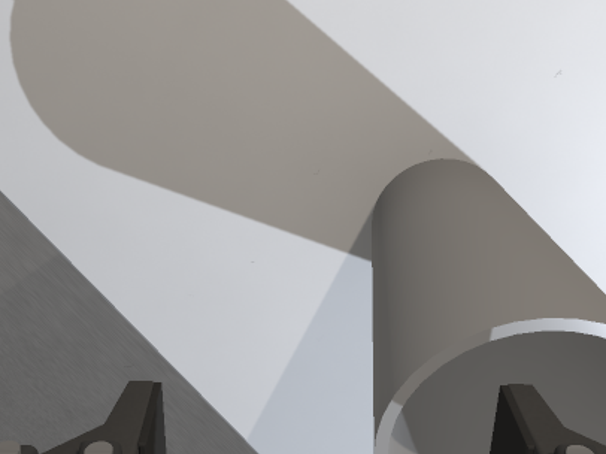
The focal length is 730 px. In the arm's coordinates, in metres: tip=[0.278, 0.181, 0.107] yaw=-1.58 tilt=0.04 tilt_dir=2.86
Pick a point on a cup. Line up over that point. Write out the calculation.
Cup: pixel (473, 294)
Spot straight below the gripper: (313, 186)
Offset right in the image: about 0.032 m
Offset up in the image: about 0.017 m (as if seen from straight overhead; perspective puts the point's pixel below the landing spot)
Image right, in the arm's axes = (cos(yaw), sin(yaw)) = (cos(-1.58), sin(-1.58)) = (-0.009, -1.000)
Image up, in the arm's axes = (-sin(yaw), cos(yaw)) = (1.000, -0.009)
Move = offset right * image right + offset up * image up = 0.032 * (-0.009, -1.000) + 0.017 * (1.000, -0.009) = (0.017, -0.032) m
Goal = tip + move = (0.278, 0.181) + (0.017, -0.032) = (0.295, 0.149) m
Length of the move = sqrt(0.017^2 + (-0.032)^2) = 0.036 m
Already lined up (within 0.02 m)? 0.036 >= 0.02, so no
